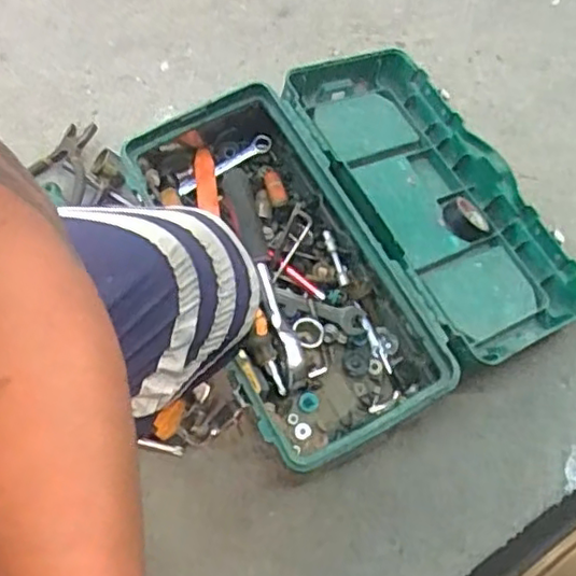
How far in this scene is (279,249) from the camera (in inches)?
28.04

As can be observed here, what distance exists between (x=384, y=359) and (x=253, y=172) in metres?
0.254

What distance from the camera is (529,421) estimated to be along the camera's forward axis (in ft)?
2.274

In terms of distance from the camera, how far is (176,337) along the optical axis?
481 millimetres

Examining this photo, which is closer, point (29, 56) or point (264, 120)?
point (264, 120)

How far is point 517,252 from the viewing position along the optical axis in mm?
720

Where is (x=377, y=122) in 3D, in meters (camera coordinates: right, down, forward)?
(0.100, -0.187, 0.774)

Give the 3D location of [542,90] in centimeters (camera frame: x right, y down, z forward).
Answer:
(29.8, -23.1, 80.9)

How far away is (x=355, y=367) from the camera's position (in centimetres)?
69.9

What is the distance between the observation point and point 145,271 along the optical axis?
19.15 inches

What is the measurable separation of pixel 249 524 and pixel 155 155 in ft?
1.289

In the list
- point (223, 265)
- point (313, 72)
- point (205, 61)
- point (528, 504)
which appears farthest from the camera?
point (205, 61)

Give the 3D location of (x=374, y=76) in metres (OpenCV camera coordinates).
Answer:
(0.100, -0.246, 0.799)

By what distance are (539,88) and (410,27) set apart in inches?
6.94

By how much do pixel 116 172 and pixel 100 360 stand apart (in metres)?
0.528

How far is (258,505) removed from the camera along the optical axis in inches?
26.18

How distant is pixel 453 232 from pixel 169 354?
356 millimetres

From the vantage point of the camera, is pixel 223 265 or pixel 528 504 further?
pixel 528 504

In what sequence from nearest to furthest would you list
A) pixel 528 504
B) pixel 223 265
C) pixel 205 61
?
pixel 223 265
pixel 528 504
pixel 205 61

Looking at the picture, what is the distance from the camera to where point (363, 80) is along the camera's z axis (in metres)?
0.796

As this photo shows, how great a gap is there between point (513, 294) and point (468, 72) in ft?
0.963

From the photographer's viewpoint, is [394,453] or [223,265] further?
[394,453]

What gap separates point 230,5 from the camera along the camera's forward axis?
2.943 feet
